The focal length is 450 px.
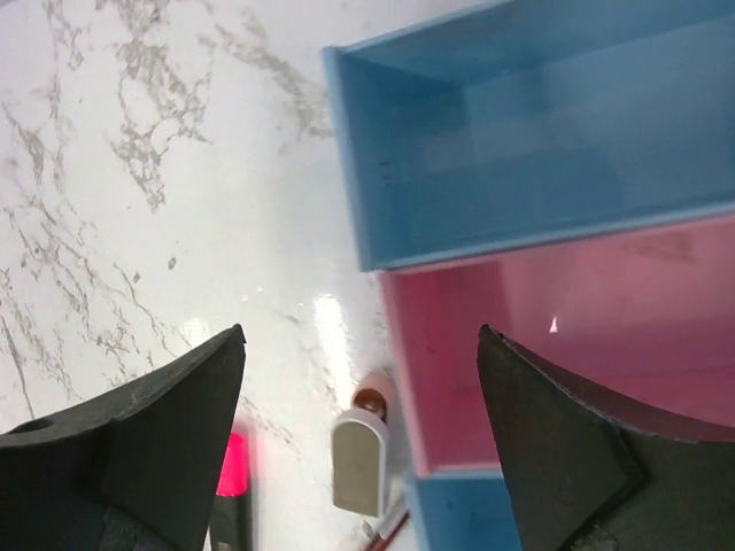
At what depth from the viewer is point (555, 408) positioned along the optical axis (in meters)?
0.089

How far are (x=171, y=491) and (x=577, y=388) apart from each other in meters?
0.088

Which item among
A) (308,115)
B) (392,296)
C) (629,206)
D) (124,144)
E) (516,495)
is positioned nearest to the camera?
(516,495)

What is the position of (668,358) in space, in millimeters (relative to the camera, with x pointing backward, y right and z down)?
(-198, 135, 37)

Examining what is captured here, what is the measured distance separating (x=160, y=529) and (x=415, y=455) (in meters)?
0.090

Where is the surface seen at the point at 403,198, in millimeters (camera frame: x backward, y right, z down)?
(-214, 18, -37)

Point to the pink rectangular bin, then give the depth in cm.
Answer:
(574, 346), 20.9 cm

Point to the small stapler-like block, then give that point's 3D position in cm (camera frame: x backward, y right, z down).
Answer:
(358, 465), at (-21.0, -0.3, 8.9)

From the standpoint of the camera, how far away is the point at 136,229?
26.7cm

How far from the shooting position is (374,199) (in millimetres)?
164

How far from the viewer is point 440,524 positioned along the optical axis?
17.9 cm

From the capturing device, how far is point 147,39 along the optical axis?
0.244 metres

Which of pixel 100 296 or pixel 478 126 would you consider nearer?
pixel 478 126

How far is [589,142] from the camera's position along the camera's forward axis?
0.630 ft

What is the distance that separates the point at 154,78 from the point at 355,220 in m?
0.177

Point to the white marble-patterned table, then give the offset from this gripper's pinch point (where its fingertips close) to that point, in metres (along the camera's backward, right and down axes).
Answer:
[173, 230], offset (-0.111, -0.109, -0.048)

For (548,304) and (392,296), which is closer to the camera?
(392,296)

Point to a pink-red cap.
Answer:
(232,471)

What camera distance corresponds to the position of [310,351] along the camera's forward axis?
0.248 meters

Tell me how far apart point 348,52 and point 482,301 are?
126 mm

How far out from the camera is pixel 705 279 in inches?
7.47
